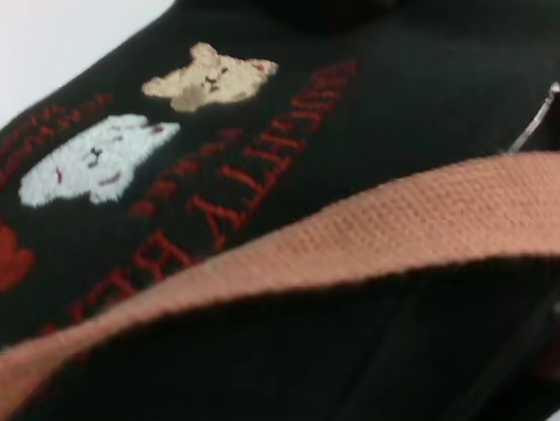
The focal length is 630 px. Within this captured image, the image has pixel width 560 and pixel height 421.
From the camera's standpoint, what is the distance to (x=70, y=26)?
2.360 ft

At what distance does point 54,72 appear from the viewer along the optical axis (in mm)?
741

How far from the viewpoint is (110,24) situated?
73.9 cm

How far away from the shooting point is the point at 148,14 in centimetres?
75.2
